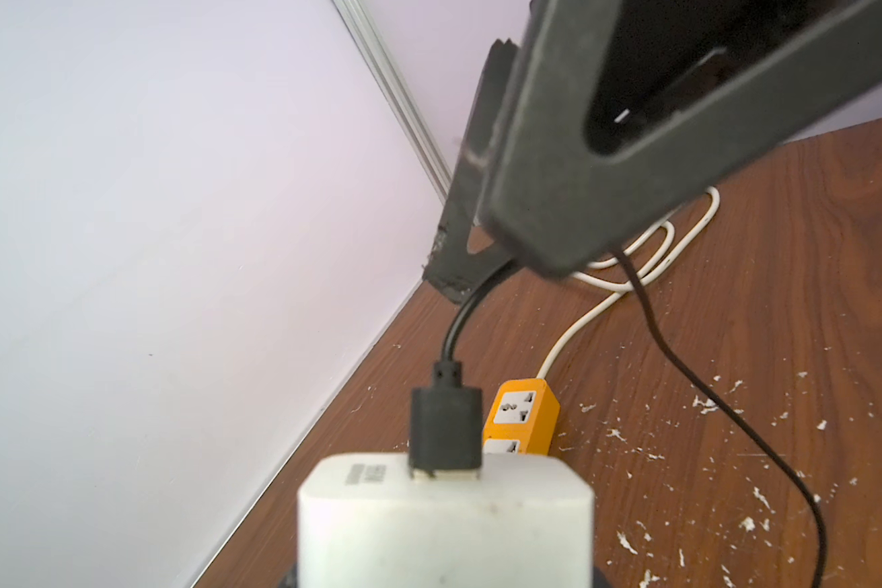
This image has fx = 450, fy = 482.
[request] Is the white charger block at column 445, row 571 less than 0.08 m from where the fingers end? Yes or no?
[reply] Yes
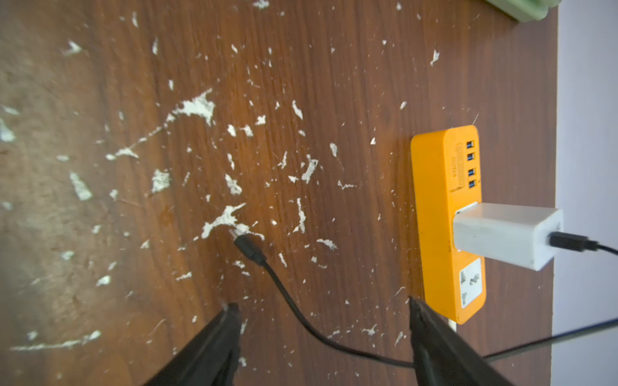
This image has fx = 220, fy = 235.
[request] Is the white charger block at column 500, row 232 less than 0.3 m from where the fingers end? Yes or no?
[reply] Yes
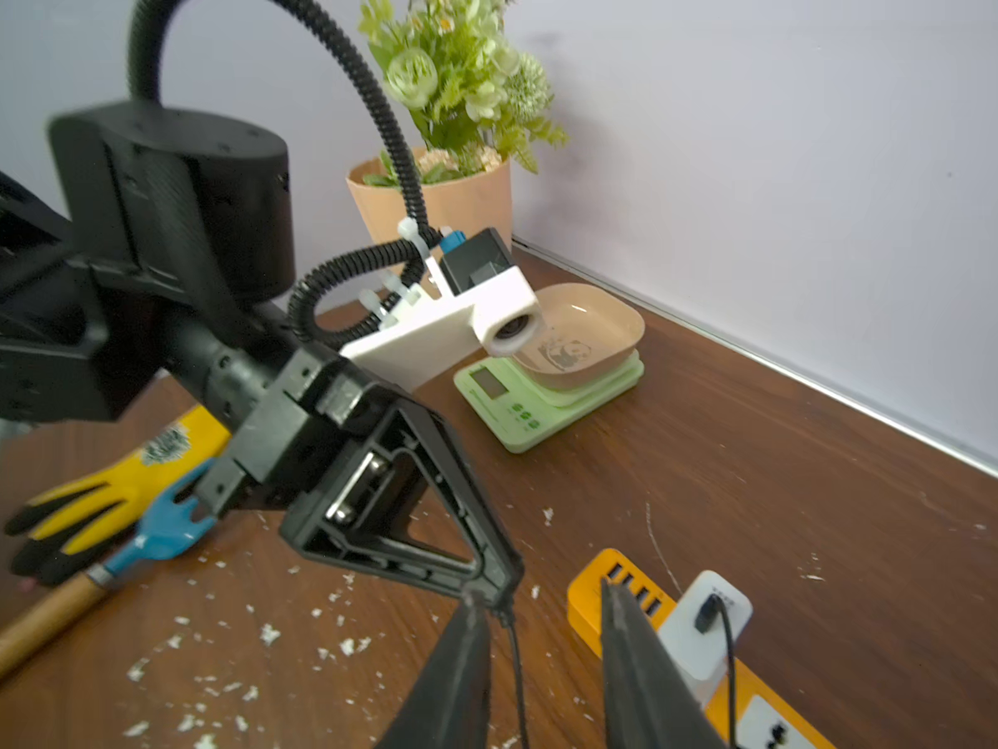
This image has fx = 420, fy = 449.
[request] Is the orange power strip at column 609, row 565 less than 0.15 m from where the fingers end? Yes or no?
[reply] No
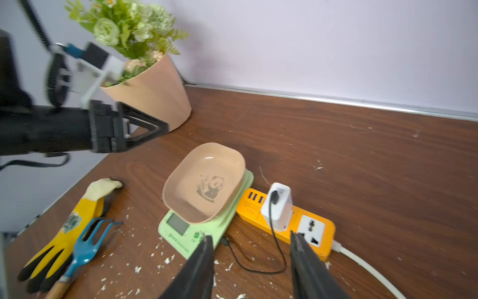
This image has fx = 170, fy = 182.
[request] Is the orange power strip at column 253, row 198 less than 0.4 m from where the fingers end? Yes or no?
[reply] Yes
